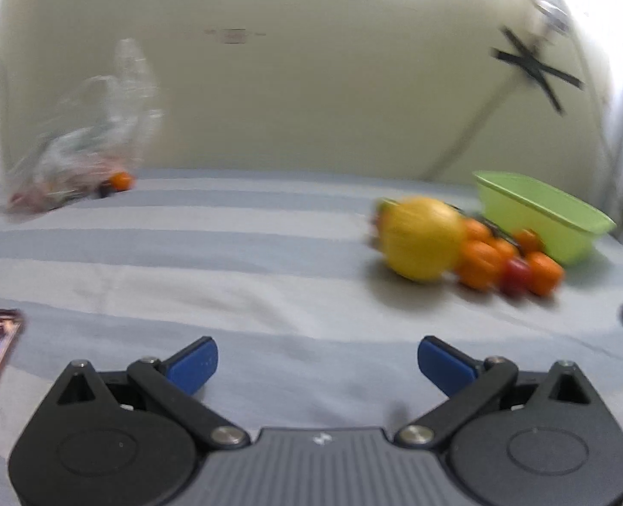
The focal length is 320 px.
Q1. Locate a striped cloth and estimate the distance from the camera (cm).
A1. (228, 297), 21.1cm

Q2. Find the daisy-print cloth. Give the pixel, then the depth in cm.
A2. I'd need a view that shows the daisy-print cloth, and this one doesn't.

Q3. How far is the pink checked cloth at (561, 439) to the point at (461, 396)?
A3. I can't see the pink checked cloth here.

